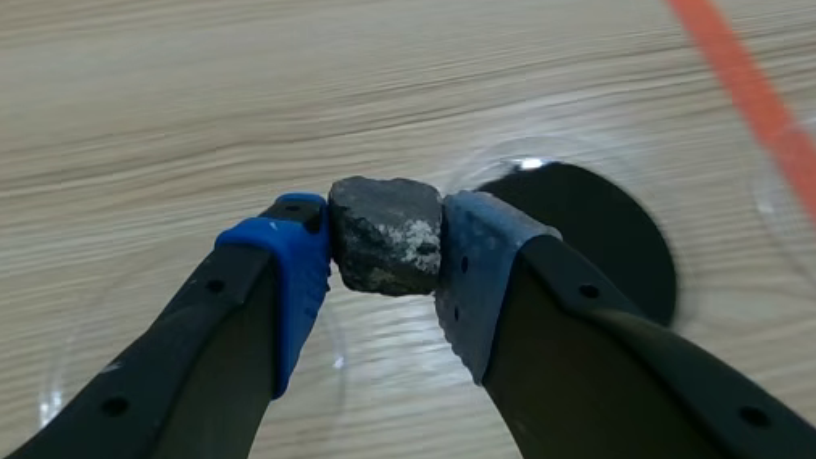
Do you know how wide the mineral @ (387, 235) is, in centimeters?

2.3

